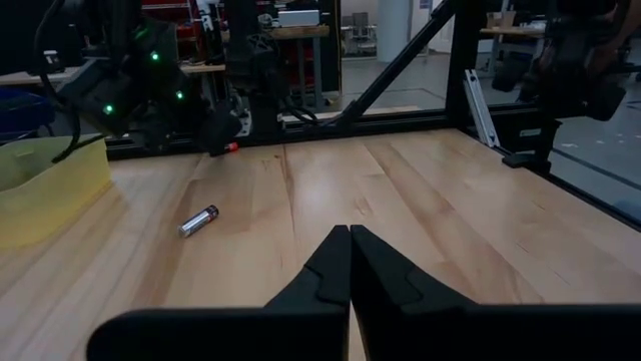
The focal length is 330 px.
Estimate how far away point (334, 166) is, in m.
0.485
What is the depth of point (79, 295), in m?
0.271
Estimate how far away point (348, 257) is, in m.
0.079
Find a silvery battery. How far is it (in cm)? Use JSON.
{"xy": [198, 220], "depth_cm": 34.9}
